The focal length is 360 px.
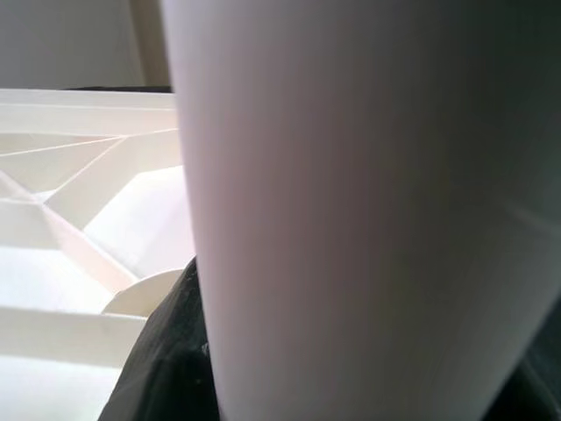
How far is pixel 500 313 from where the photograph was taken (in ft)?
0.187

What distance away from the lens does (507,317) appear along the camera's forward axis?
0.058m

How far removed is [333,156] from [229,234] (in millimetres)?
23

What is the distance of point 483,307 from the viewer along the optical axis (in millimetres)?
55

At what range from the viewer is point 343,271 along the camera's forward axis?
5.3cm

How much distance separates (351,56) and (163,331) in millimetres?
53

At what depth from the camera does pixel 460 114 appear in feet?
0.148

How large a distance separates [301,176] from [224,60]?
2.1cm

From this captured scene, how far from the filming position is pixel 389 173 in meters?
0.048

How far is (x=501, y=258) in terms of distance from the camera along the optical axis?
5.3 centimetres

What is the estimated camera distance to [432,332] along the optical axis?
0.055 metres

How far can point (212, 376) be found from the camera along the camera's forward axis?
0.203ft

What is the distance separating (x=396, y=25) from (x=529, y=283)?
4.5 cm

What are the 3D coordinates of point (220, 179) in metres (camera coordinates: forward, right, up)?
(0.059, -0.010, 0.004)

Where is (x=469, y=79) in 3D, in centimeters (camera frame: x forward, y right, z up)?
(4.4, 2.3, 1.6)

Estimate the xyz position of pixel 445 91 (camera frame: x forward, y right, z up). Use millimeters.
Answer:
(44, 21, 14)

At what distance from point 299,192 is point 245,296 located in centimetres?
2.1

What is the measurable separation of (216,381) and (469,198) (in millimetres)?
52
